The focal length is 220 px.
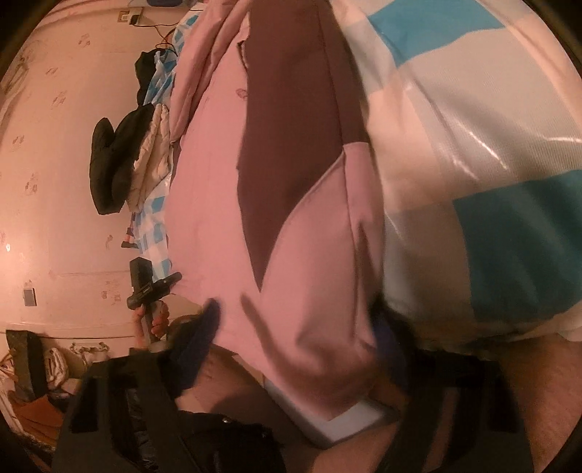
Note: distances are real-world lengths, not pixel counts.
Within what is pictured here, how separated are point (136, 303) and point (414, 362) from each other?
1.802 ft

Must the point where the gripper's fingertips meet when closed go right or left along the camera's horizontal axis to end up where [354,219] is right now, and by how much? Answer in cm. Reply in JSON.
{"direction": "right", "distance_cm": 2.2}

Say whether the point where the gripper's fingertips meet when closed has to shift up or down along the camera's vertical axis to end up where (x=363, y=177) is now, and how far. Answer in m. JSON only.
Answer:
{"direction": "up", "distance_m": 0.062}

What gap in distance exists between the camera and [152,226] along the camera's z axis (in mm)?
630

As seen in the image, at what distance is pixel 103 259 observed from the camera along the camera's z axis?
29.38 inches

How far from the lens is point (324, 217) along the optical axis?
83 mm

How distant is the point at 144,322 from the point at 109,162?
0.491 metres

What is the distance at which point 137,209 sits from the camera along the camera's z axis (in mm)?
701

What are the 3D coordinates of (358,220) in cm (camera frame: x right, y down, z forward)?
(2.5, -0.9, 8.1)

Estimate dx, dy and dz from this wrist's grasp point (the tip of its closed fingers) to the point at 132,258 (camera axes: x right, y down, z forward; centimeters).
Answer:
(-72.4, 3.0, 69.9)

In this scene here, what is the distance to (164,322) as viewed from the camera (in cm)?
46.8

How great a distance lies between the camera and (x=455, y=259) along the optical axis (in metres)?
0.064

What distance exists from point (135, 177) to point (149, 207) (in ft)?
0.403

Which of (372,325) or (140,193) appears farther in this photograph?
(140,193)

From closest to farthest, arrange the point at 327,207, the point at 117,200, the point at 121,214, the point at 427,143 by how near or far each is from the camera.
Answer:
the point at 427,143 < the point at 327,207 < the point at 117,200 < the point at 121,214

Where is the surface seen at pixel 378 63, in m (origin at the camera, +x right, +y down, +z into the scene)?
(0.038, -0.079, 0.069)

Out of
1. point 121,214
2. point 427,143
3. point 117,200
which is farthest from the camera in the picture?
point 121,214

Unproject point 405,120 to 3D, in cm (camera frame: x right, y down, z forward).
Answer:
(4.2, -4.6, 6.7)

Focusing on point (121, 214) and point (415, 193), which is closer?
point (415, 193)

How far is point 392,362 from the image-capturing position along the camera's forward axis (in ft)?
0.240

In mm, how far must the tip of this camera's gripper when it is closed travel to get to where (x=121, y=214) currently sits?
1033

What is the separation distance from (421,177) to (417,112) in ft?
0.080

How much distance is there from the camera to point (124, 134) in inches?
20.09

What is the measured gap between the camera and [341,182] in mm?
81

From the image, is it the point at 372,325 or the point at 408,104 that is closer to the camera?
the point at 408,104

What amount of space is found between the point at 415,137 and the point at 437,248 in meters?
0.041

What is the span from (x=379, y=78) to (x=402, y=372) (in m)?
0.118
